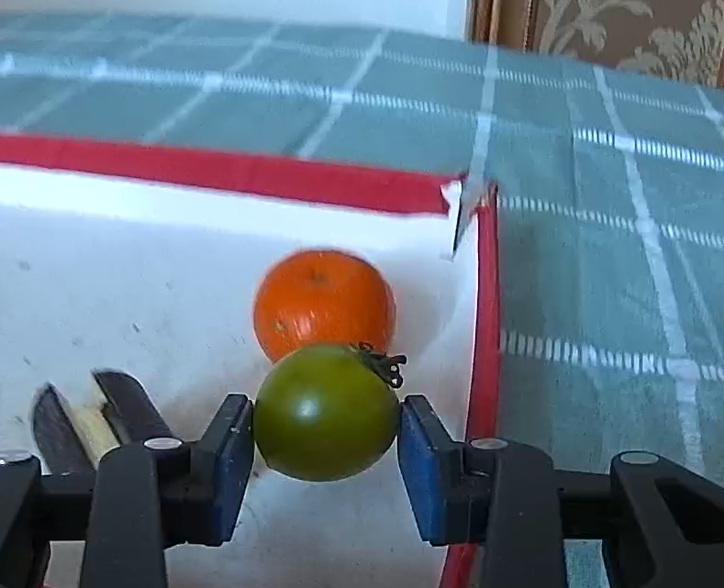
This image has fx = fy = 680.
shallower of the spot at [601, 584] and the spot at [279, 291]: The spot at [601, 584]
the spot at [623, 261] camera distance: 28.6 cm
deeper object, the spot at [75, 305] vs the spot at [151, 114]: The spot at [151, 114]
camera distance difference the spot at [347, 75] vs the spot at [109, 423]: 29.7 cm
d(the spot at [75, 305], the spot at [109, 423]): 9.4 cm
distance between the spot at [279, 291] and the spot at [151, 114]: 23.5 cm
